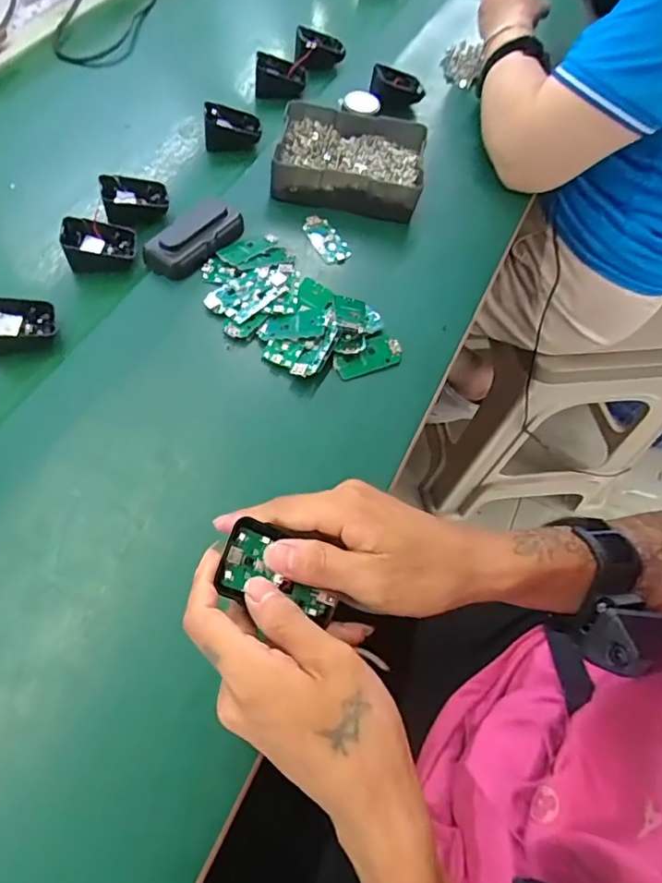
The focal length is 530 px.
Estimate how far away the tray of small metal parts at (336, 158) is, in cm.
58.7
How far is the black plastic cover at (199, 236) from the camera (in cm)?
52.4
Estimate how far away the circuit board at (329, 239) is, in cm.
55.9
